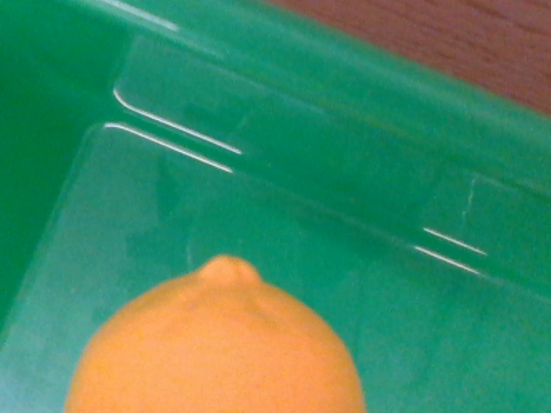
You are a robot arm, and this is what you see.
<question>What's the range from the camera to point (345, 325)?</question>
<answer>Maybe 268 mm.</answer>
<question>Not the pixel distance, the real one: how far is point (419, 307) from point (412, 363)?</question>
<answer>Estimated: 18 mm.</answer>
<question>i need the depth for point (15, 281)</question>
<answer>261 mm from the camera.</answer>
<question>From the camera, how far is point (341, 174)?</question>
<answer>Estimated at 257 mm.</answer>
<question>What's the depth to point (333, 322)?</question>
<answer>Point (333, 322) sits about 268 mm away.</answer>
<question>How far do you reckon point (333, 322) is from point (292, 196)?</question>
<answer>That's roughly 42 mm.</answer>
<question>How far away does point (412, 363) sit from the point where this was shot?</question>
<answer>I'd say 269 mm.</answer>
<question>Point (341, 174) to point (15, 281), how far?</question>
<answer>approx 107 mm</answer>
